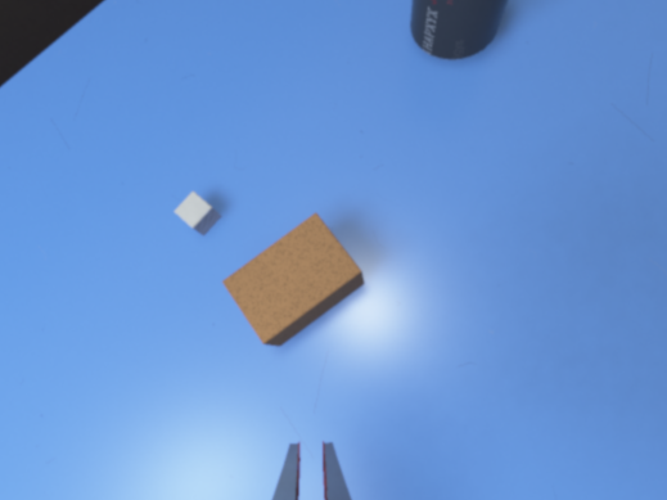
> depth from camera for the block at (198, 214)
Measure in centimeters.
32.5cm
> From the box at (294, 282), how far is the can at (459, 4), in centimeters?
22.9cm
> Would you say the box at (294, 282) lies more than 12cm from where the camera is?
yes
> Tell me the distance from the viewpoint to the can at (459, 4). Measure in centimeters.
30.3cm
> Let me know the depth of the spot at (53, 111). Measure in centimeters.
39.6cm
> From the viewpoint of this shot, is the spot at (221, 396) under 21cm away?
no
